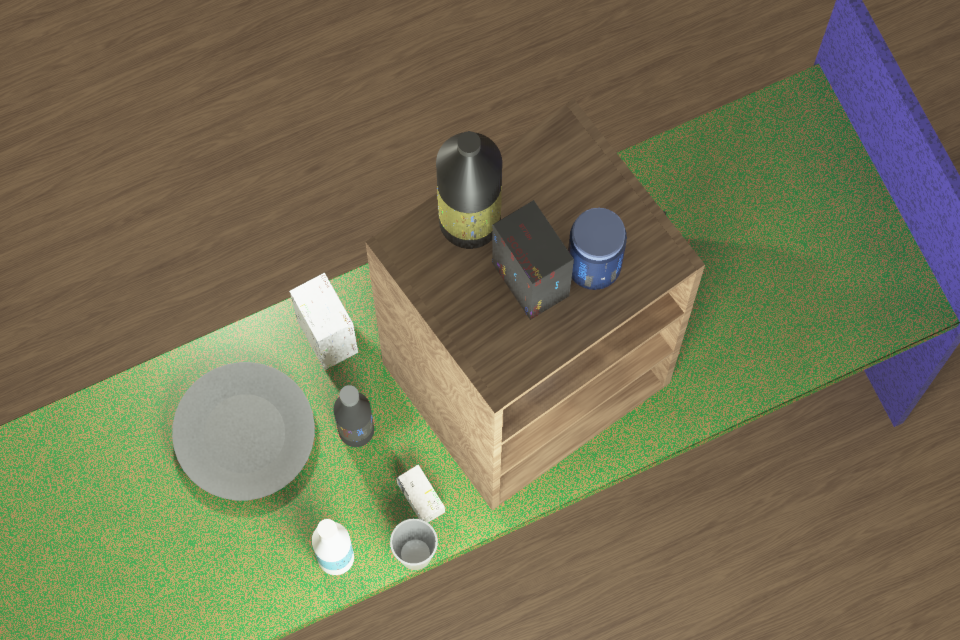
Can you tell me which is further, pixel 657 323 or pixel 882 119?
pixel 882 119

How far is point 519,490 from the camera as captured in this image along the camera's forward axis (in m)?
3.967

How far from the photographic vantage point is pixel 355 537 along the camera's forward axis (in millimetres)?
3947

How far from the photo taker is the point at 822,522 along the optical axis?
15.306ft

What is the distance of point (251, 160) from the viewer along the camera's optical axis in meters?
4.875

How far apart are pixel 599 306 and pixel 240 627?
0.924 metres

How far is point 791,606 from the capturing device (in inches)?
181.85

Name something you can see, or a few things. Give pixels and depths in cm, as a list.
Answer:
- bottle (353, 417): 383.5 cm

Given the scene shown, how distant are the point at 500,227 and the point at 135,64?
1.896 m

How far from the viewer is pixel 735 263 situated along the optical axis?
13.388 feet

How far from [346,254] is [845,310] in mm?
1171

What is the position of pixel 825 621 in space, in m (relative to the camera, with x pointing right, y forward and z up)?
(0.661, 4.611, -0.577)

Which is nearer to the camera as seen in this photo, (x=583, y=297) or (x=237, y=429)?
(x=583, y=297)

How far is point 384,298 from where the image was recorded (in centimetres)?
357.3

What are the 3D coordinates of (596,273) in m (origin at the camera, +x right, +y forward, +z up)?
(0.160, 3.306, 0.064)

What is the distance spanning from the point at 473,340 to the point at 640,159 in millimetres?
874

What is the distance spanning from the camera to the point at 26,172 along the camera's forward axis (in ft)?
15.968

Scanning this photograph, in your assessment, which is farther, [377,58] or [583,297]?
[377,58]
